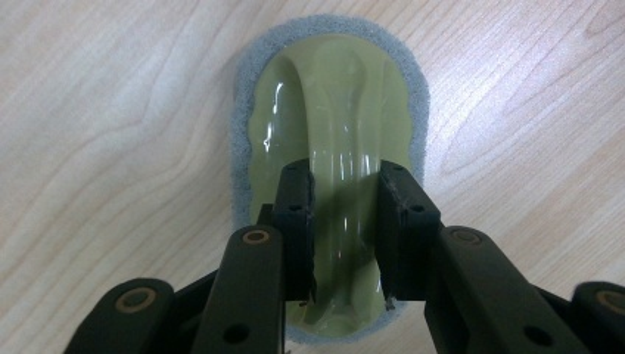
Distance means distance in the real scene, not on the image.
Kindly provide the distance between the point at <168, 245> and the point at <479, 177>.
15.7 cm
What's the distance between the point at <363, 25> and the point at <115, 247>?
15.9 cm
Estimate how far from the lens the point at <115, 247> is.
15.8 cm
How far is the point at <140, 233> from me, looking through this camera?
15.7 cm
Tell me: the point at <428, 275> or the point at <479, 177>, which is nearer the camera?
the point at <428, 275>
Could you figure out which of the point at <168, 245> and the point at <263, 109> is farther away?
the point at <168, 245>
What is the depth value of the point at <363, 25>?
14.1 cm
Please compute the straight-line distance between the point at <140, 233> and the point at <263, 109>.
9.3 cm
